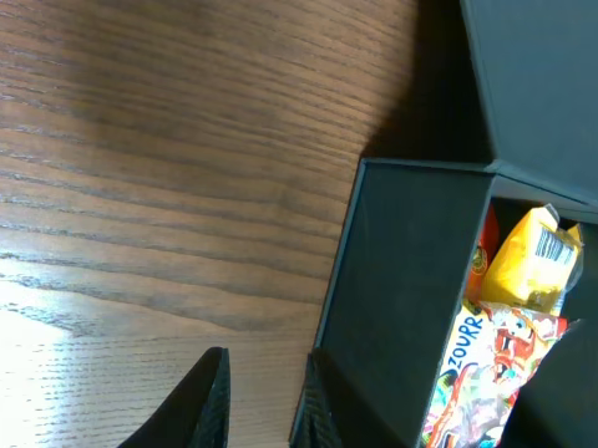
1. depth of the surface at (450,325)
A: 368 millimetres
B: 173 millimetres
B
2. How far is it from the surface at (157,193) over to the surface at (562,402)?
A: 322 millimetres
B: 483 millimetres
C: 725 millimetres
A
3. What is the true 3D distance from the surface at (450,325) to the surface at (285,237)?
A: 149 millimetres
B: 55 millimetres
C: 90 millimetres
C
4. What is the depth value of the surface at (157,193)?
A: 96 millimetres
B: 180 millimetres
B
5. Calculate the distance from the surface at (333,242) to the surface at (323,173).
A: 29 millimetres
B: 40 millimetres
B
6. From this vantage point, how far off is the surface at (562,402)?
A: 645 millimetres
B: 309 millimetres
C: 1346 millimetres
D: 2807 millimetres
B
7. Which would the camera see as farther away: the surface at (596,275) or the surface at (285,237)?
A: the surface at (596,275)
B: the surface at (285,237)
A
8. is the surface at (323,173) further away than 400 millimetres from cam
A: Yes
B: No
B
